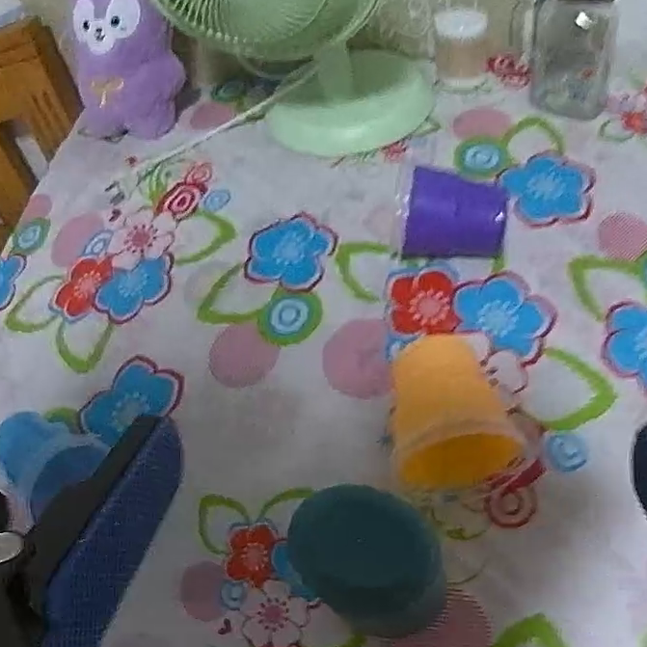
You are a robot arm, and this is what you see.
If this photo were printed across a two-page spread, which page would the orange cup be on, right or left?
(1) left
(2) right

(2) right

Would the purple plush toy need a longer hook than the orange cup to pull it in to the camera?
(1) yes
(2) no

(1) yes

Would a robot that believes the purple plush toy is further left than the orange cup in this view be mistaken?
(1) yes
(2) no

(2) no

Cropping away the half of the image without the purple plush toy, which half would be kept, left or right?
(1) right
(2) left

(2) left

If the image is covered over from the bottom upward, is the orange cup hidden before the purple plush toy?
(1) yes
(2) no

(1) yes

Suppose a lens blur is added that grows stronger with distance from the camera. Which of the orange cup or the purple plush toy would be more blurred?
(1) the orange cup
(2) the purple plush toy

(2) the purple plush toy

